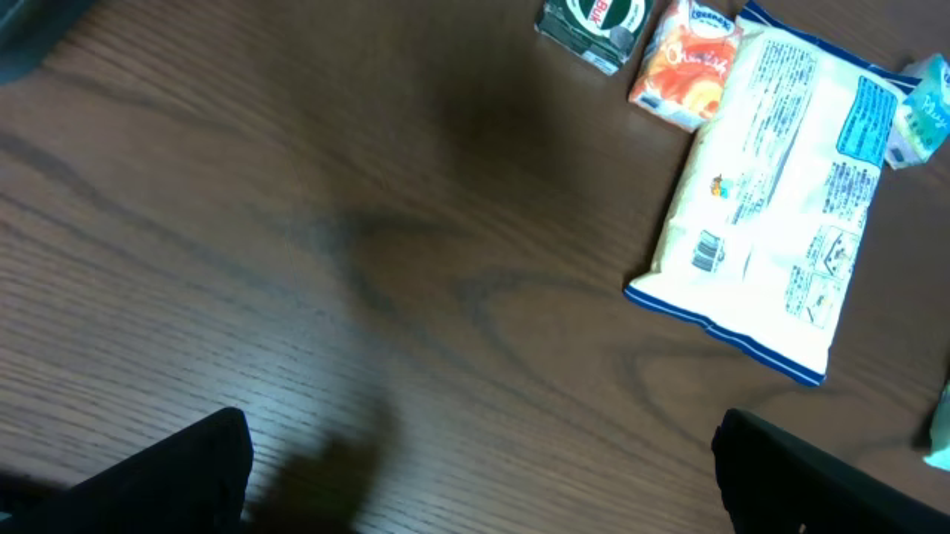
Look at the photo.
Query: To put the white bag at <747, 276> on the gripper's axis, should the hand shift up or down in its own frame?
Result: To aim directly at the white bag at <747, 276>, the end effector must shift, in its own frame, down.
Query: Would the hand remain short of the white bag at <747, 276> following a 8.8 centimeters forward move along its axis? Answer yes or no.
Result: yes
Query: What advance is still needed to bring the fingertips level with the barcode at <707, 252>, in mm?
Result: Roughly 199 millimeters ahead of the tips.
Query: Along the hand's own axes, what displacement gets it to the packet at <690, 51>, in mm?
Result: The hand-frame displacement from the fingertips to the packet at <690, 51> is 134 millimeters to the right, 63 millimeters up and 260 millimeters forward.
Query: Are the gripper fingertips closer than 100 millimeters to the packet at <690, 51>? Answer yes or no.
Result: no
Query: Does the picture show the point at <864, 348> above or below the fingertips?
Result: The point at <864, 348> appears above the fingertips in the picture.
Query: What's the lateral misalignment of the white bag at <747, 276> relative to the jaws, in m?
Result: For the white bag at <747, 276>: 0.165 meters to the right.
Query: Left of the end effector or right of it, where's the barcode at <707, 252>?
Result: Should be right.
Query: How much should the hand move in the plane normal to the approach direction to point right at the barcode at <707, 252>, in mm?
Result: Aligning the claw with the barcode at <707, 252> in the end effector's frame takes 141 millimeters to the right and 49 millimeters down.
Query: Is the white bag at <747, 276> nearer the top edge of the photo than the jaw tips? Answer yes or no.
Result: Yes.
